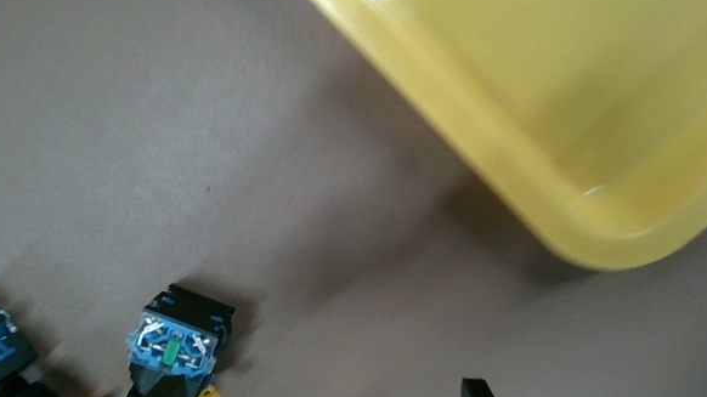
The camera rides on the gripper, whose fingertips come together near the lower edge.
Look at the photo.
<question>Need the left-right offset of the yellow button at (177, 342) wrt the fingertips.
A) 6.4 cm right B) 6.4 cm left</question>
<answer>B) 6.4 cm left</answer>
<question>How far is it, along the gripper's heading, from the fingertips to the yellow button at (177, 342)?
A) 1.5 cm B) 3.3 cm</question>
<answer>B) 3.3 cm</answer>
